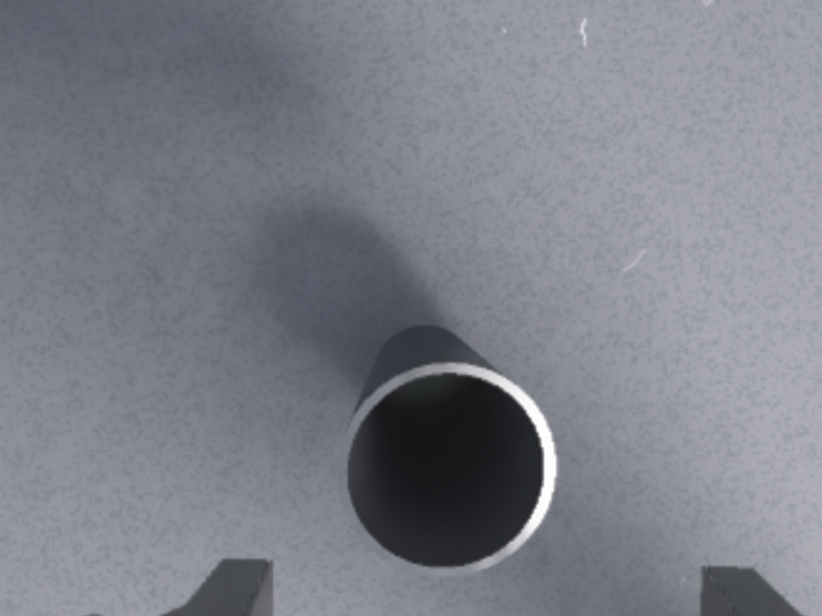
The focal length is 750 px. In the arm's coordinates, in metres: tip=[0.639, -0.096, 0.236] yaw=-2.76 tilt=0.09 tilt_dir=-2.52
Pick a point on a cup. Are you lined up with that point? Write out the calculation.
Cup: pixel (443, 458)
Where the gripper would land: (419, 343)
Offset right in the picture ≈ 0.009 m
Offset up in the picture ≈ -0.039 m
Picture right, in the arm's axes = (cos(yaw), sin(yaw)) = (cos(-2.76), sin(-2.76)) = (-0.928, -0.372)
Picture up, in the arm's axes = (-sin(yaw), cos(yaw)) = (0.372, -0.928)
Move = offset right · picture right + offset up · picture up = 0.009 · (-0.928, -0.372) + (-0.039) · (0.372, -0.928) = (-0.023, 0.033) m
New position = tip + move = (0.639, -0.096) + (-0.023, 0.033) = (0.616, -0.063) m
Distance to move = √((-0.023)² + 0.033²) = 0.040 m
Lined up (within 0.02 m)? 0.040 ≥ 0.02, so no
